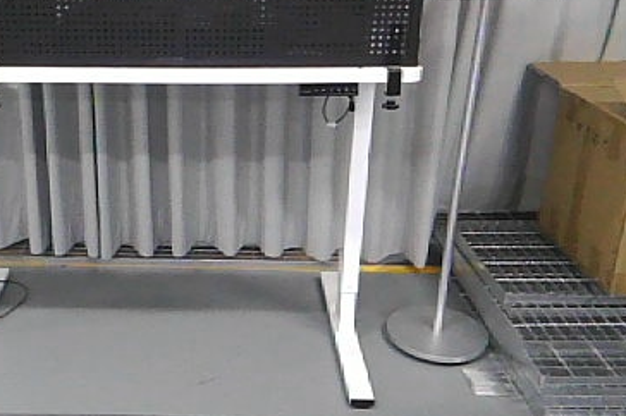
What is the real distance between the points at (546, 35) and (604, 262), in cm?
80.8
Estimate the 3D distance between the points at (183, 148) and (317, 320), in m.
0.667
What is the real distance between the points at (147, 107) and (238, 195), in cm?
39.9
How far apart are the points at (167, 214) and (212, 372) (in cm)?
69.4
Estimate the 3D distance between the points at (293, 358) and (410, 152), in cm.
76.1
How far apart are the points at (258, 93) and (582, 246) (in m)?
1.025
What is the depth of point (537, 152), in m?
2.771
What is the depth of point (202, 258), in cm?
275.6
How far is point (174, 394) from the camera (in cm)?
217.1
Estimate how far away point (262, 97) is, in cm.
259.6
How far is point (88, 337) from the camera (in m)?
2.334
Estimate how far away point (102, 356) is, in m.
2.303
